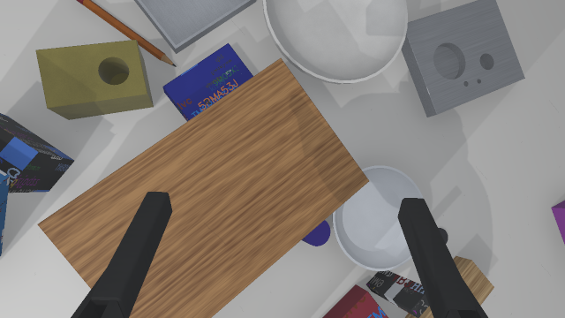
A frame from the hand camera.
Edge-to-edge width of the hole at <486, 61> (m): 0.021 meters
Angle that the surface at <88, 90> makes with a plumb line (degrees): 90 deg
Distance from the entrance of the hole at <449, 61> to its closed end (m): 0.011 meters
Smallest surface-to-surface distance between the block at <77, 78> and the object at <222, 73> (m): 0.013 meters
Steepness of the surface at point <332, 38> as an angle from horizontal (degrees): 0 deg
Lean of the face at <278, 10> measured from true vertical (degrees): 54 deg
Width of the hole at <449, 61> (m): 0.046 meters
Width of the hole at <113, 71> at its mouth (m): 0.025 meters
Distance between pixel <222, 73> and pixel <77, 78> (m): 0.129 meters
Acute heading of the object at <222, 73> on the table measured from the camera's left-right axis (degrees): 39 deg
